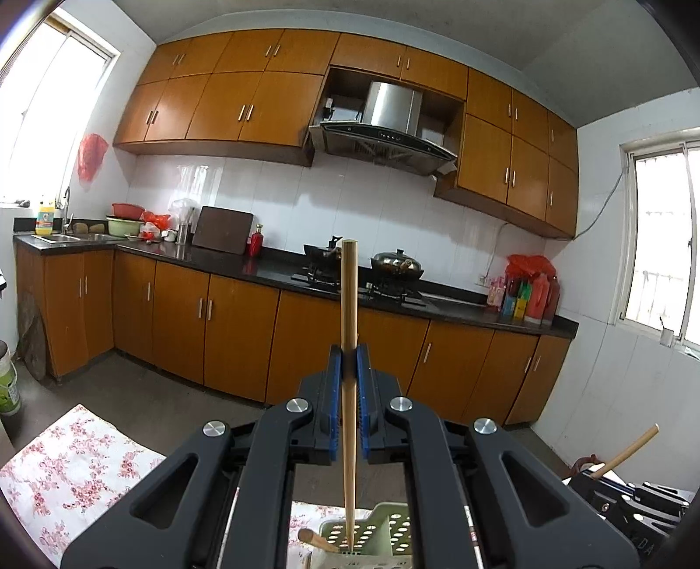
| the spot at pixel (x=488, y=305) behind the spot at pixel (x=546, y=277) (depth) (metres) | 0.37 |
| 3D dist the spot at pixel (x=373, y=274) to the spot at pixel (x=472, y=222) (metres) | 0.89 |
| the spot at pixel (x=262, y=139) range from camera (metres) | 1.32 |
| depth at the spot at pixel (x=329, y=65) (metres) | 1.26 |
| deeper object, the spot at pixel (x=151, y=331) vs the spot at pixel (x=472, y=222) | spot at pixel (x=472, y=222) |
